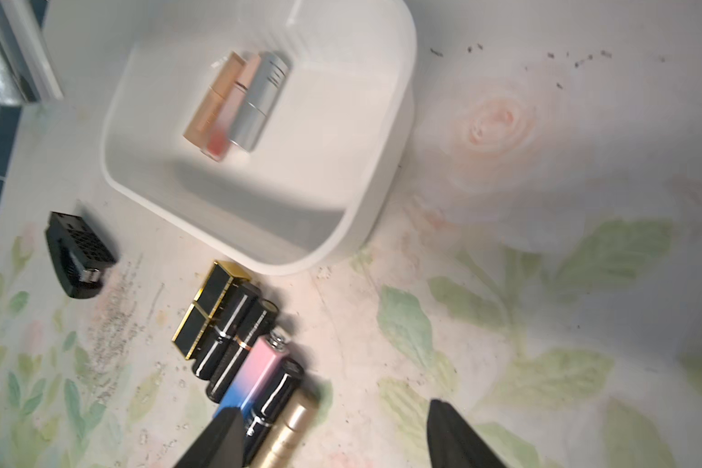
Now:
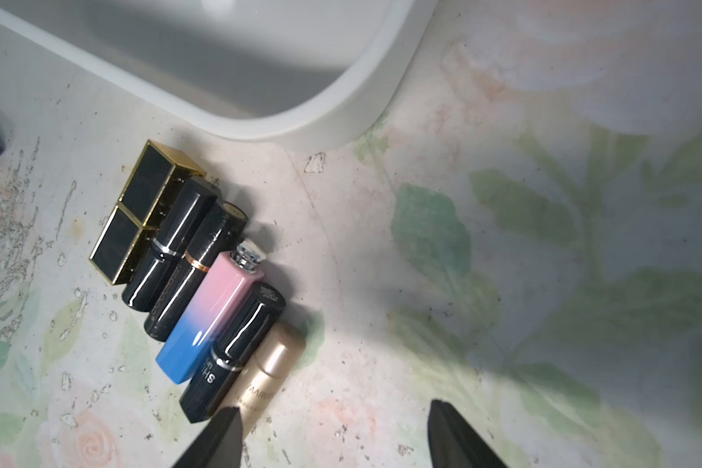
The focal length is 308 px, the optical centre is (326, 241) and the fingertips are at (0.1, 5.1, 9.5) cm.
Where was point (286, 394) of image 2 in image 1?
[305, 448]
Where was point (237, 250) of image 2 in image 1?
[270, 334]
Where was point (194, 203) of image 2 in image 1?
[243, 301]
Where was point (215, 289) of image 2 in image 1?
[255, 363]
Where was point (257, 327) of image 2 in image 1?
[283, 392]
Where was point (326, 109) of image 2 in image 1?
[331, 247]
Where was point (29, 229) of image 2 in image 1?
[129, 318]
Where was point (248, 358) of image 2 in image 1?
[277, 416]
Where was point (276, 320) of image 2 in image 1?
[297, 386]
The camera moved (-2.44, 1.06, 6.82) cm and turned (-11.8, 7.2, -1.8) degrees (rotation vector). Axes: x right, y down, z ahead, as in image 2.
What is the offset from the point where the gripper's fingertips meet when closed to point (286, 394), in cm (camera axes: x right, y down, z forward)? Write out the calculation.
Match in image 1: (305, 448)
Lens distortion: small, but non-square pixels can throw off triangulation
Estimated depth ≈ 16.3 cm
Right of the camera ≈ -2.2 cm
Down from the camera ≈ 7.5 cm
From the fingertips = (right, down, depth) − fingertips = (-2.2, 7.5, 16.3) − (0.1, 5.1, 9.5) = (-2.3, 2.4, 6.8) cm
Would the fingertips close on that exact spot? no
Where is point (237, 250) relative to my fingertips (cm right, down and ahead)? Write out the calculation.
Match in image 1: (270, 334)
Lens distortion: small, but non-square pixels can throw off triangulation
Estimated depth ≈ 15.3 cm
Right of the camera = (x − centre x) × depth / focal length = (237 − 326) × 15.3 / 308 = -4.4 cm
Down from the camera = (y − centre y) × depth / focal length = (250 − 241) × 15.3 / 308 = 0.4 cm
From the fingertips = (right, down, depth) − fingertips = (-4.4, 0.4, 15.3) − (0.1, 5.1, 9.5) = (-4.5, -4.7, 5.8) cm
Would the fingertips close on that exact spot? no
